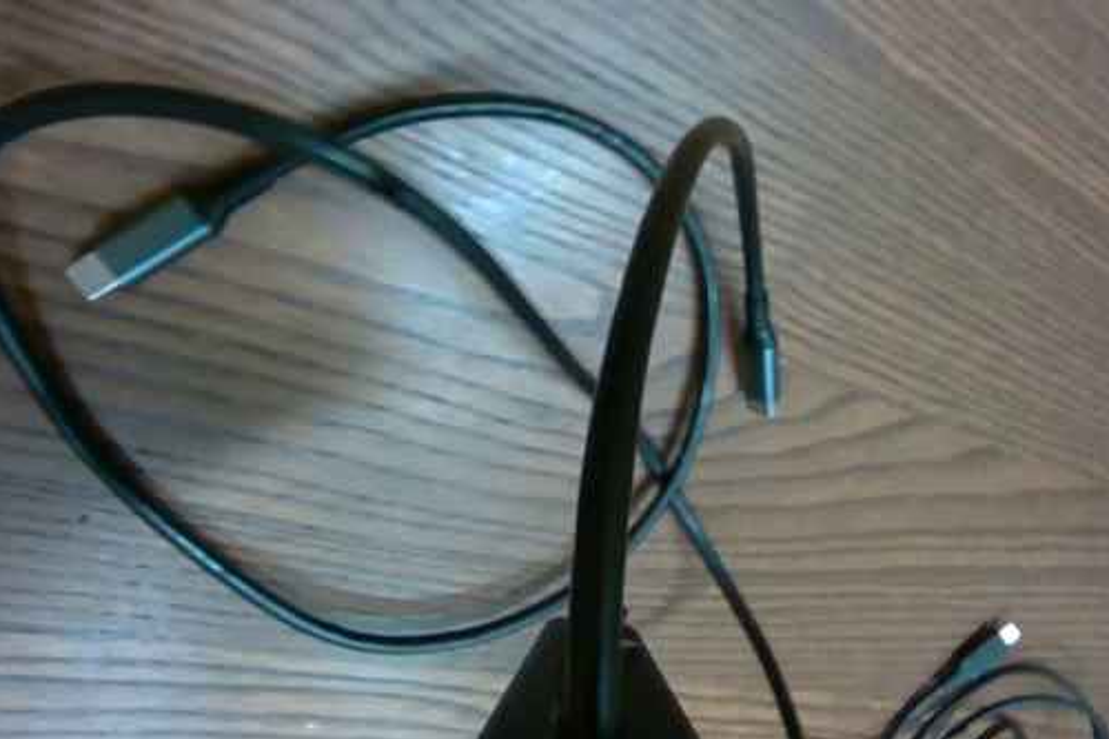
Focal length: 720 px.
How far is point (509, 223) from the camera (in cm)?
17.6
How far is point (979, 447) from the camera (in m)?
0.274
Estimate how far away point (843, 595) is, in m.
0.275
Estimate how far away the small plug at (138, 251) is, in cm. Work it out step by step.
Actual span: about 2.9 cm
Edge pixels: (77, 289), (200, 213)
Apparent span = sqrt((200 - 77)^2 + (289 - 213)^2) = 145 px
Depth = focal length * actual span / apparent span = 720 * 2.9 / 145 = 14.4 cm
